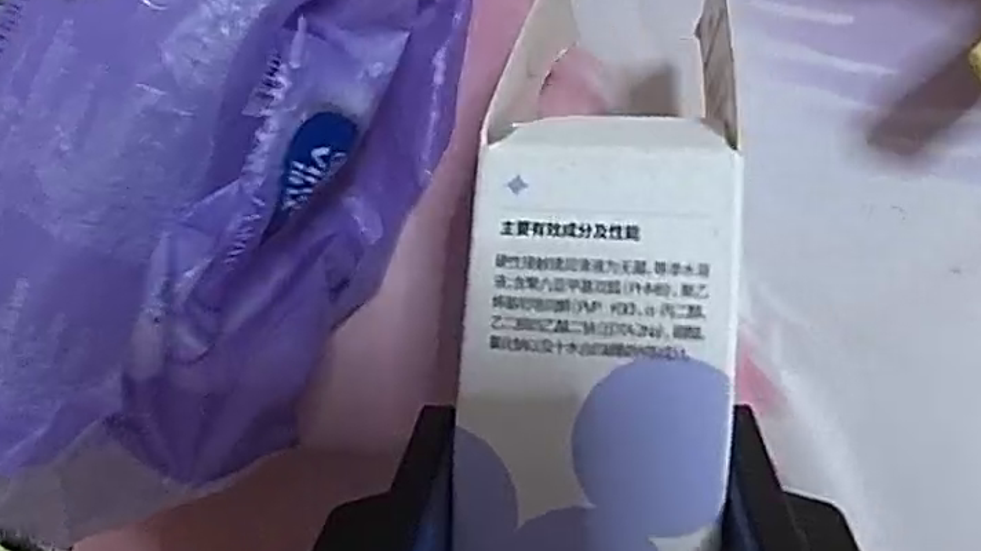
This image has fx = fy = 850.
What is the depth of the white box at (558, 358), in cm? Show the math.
Real size ≈ 3.6 cm
Opposite edges: (462, 353), (733, 369)
Size in pixels = sqrt((733 - 462)^2 + (369 - 353)^2) = 271 px
Distance from the camera = focal length * real size / size in pixels = 850 * 3.6 / 271 = 11.3 cm
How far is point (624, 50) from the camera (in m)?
0.18
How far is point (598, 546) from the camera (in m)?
0.11
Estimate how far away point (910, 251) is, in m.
0.16
